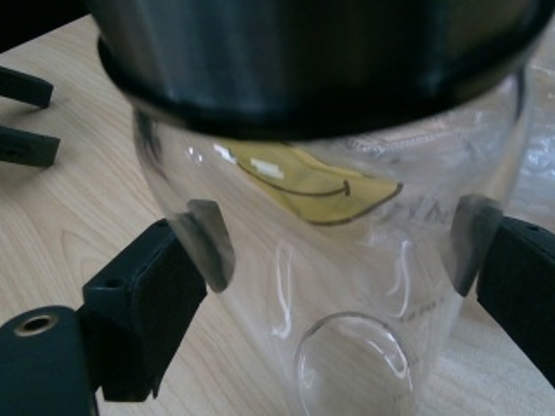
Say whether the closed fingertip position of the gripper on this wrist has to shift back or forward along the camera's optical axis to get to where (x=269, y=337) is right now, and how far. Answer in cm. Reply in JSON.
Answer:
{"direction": "forward", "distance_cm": 5.7}

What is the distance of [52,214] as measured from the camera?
25.9 cm

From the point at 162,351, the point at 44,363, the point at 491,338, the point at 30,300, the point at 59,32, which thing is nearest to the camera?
the point at 44,363

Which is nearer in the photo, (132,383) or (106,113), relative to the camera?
(132,383)

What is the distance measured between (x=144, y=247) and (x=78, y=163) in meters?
0.240

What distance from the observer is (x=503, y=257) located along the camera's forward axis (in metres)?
0.085

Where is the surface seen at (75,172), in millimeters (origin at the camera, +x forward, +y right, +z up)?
(282, -144, 26)

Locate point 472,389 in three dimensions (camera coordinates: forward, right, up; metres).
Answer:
(0.147, 0.079, -0.074)

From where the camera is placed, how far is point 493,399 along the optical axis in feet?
0.469

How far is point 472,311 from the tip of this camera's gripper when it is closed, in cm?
9.9

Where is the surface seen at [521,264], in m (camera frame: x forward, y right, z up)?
(0.079, 0.054, -0.013)

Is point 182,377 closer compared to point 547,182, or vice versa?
point 547,182

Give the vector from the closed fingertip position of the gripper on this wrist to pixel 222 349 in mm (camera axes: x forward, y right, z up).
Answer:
(67, -43, -60)

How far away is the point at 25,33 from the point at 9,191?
0.500 metres

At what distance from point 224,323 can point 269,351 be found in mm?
29

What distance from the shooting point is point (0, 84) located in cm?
32.4

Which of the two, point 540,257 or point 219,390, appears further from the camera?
point 219,390

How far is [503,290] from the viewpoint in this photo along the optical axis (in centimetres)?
8.5

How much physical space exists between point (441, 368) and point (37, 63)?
18.41 inches

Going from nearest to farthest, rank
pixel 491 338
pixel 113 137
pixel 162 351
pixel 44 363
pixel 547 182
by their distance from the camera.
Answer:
pixel 44 363 → pixel 162 351 → pixel 547 182 → pixel 491 338 → pixel 113 137

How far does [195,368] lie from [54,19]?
0.684 meters

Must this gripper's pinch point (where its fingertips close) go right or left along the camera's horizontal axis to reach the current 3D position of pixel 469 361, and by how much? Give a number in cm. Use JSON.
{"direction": "right", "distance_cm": 6.3}

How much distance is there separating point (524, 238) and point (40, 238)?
0.262 metres

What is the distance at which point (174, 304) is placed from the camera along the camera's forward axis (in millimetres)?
84

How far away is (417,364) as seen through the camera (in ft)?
0.502

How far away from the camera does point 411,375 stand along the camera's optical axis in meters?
0.151

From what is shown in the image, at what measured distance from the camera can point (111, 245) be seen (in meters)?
0.232
